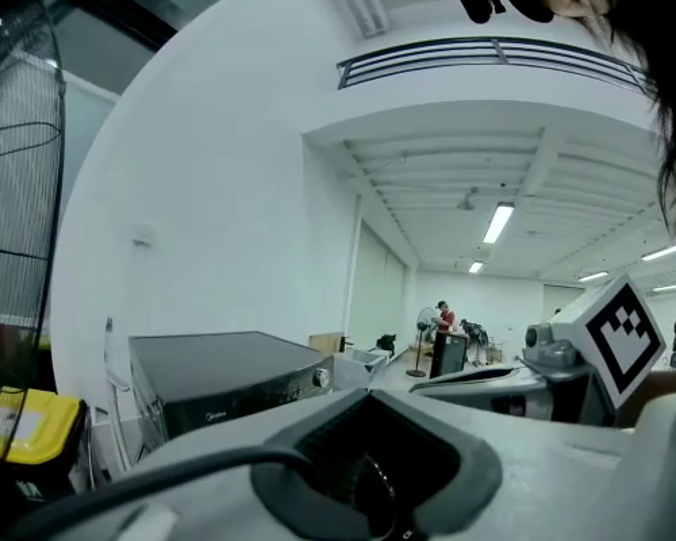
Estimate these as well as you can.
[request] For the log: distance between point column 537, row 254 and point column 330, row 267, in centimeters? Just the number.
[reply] 430.7
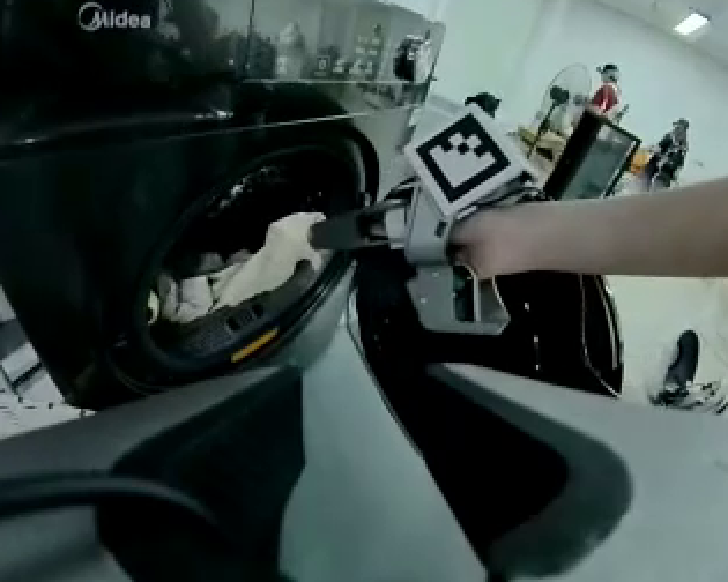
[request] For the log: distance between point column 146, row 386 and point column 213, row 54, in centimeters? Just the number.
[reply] 41.9
